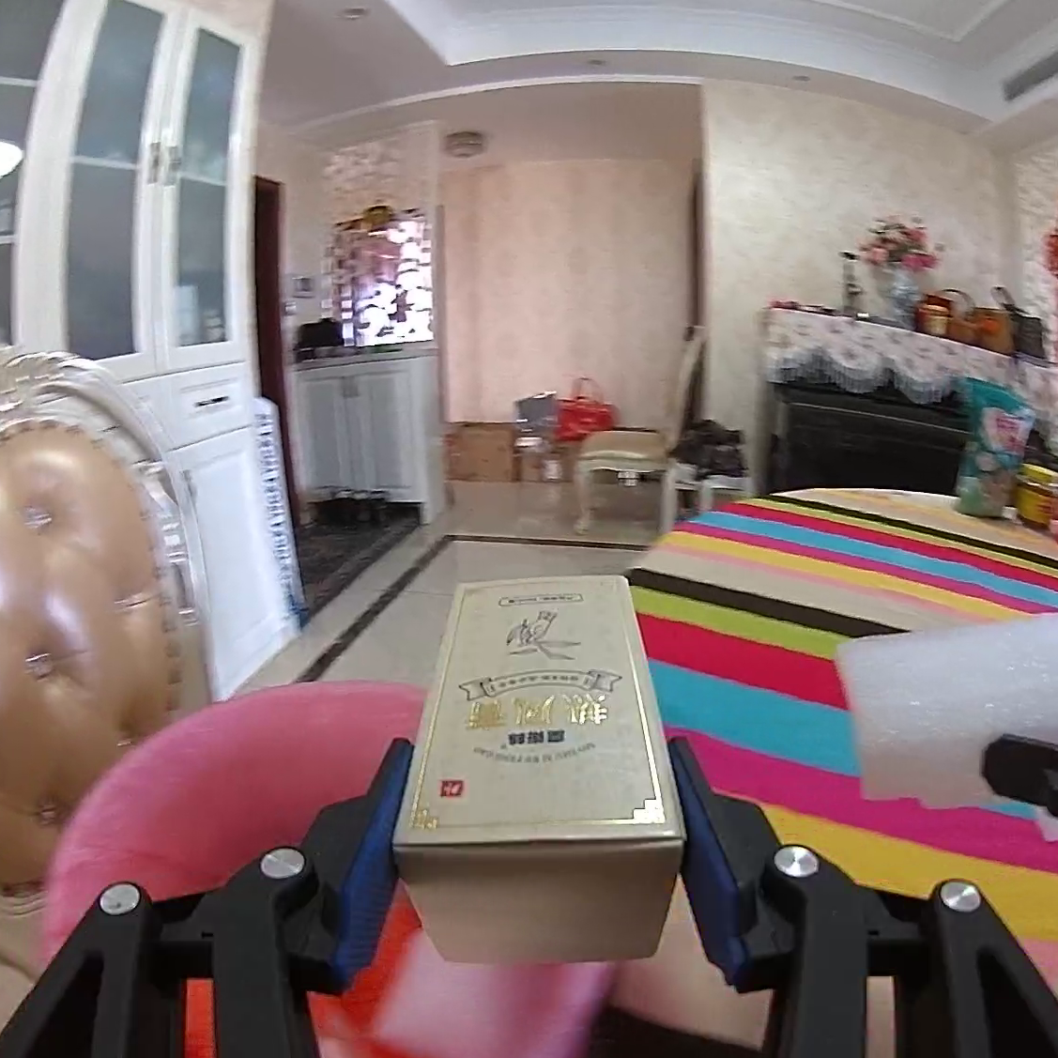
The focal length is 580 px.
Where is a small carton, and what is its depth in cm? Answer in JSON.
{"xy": [541, 829], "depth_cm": 9.6}
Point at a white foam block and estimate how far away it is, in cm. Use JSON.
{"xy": [927, 697], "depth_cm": 14.1}
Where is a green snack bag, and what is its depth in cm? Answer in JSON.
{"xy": [1000, 418], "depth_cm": 69.9}
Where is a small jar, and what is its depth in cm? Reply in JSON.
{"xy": [1031, 482], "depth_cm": 72.1}
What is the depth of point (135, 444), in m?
0.511
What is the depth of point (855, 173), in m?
1.933
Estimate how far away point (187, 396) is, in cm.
131.6
